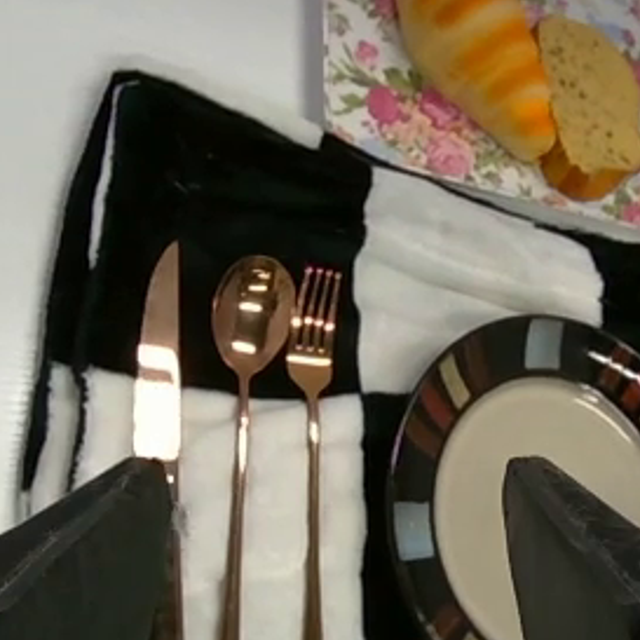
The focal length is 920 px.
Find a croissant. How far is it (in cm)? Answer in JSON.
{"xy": [467, 38], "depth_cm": 52.3}
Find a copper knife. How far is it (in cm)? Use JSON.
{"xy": [155, 395], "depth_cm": 39.9}
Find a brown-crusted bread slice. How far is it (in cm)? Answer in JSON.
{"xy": [603, 148], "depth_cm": 57.4}
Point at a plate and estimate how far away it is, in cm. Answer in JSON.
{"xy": [378, 104], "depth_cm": 52.6}
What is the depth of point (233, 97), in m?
0.467
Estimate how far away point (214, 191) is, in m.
0.442
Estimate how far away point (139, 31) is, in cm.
46.3
